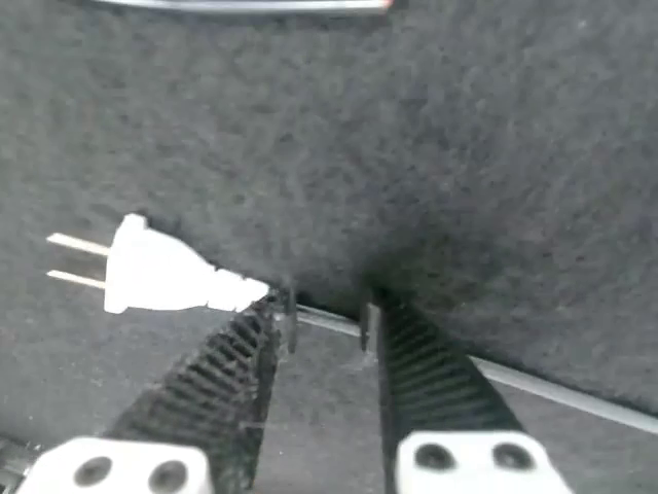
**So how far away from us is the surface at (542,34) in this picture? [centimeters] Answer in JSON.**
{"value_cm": 7.6}

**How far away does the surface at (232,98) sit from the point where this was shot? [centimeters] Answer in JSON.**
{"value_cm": 9.0}

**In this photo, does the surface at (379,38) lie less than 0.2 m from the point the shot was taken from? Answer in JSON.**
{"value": true}

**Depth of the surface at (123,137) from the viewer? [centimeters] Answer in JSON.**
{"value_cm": 9.9}

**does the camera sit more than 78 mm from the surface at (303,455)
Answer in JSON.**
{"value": true}

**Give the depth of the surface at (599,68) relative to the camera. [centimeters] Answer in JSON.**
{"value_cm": 7.7}

